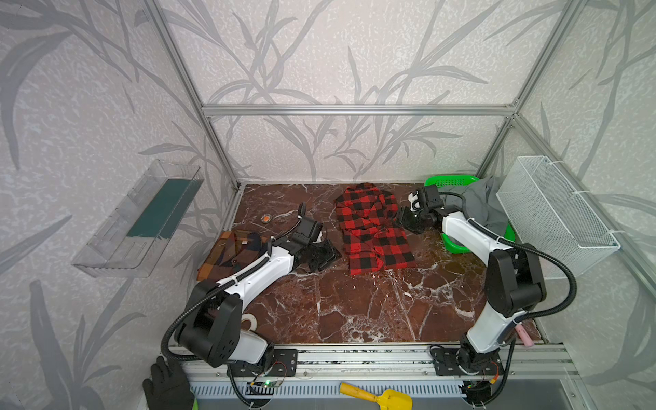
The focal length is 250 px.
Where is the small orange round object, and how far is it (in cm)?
(265, 218), 110.9 cm
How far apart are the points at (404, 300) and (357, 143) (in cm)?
67.3
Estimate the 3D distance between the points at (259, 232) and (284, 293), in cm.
30.1
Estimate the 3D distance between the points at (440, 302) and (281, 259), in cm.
60.8
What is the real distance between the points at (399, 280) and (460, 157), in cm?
66.2
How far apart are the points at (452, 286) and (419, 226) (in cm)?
29.1
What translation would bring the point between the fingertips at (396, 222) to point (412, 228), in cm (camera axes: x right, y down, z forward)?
3.4, 1.3, -9.6
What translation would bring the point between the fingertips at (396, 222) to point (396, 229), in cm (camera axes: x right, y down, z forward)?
2.0, 3.3, 9.6
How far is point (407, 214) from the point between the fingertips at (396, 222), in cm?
10.5
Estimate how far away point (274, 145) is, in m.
1.124
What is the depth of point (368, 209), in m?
1.144
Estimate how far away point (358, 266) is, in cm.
92.6
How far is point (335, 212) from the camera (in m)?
1.134
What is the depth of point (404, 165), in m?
1.224
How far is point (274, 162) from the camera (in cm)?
120.0
